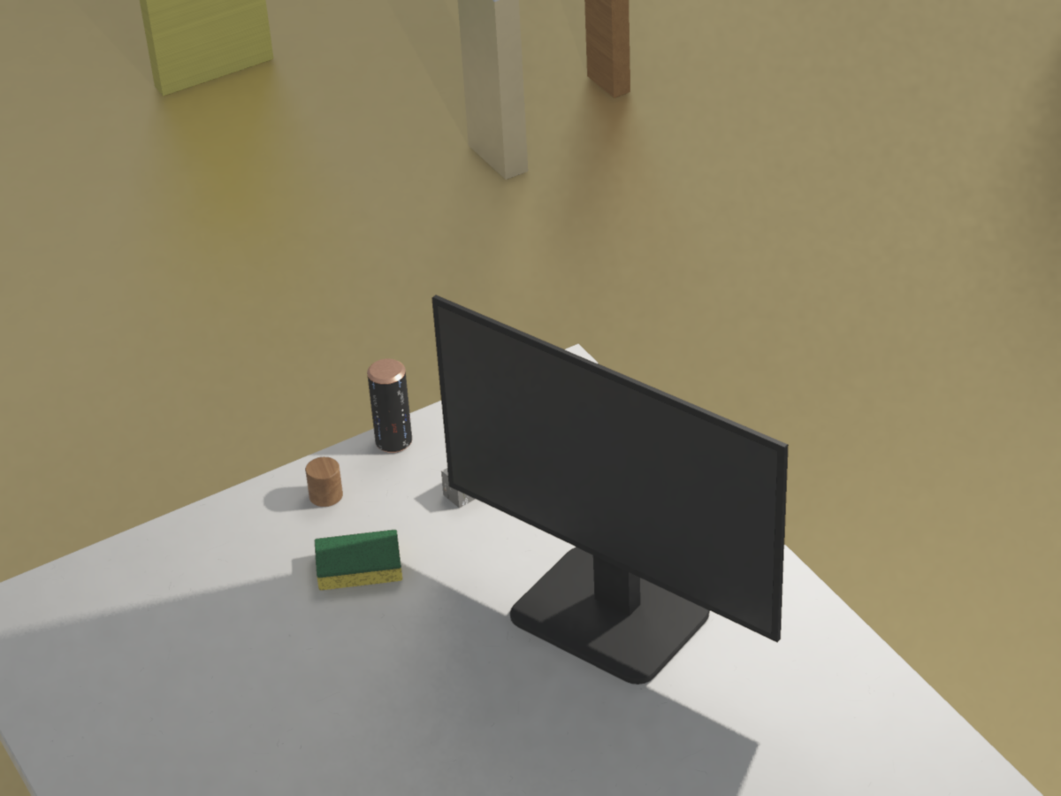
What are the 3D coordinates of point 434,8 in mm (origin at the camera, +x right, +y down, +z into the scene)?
(-246, -999, 5732)

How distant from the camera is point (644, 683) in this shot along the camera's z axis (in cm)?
278.7

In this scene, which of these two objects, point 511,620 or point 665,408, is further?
point 511,620

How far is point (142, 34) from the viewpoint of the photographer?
224.36 inches

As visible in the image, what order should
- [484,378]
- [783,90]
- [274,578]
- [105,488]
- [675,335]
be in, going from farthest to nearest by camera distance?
[783,90] > [675,335] > [105,488] > [274,578] > [484,378]

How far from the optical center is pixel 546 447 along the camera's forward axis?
2.763 metres

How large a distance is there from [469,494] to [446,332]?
0.868 feet

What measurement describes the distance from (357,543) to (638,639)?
0.405 meters

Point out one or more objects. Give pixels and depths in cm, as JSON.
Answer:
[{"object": "sponge", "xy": [357, 559], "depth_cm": 294.2}, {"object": "can", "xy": [390, 405], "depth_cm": 308.8}]

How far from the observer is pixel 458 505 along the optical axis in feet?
10.009

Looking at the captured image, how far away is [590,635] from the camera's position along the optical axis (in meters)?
2.844

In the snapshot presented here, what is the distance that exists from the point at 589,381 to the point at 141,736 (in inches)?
28.05

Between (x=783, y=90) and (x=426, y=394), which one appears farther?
(x=783, y=90)

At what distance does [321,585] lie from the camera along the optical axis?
115.55 inches

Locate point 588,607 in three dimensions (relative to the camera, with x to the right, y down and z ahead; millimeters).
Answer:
(75, 270, 2883)

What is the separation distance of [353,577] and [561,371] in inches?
18.38

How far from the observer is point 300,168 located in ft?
17.036

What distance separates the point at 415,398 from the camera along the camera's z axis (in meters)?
4.530
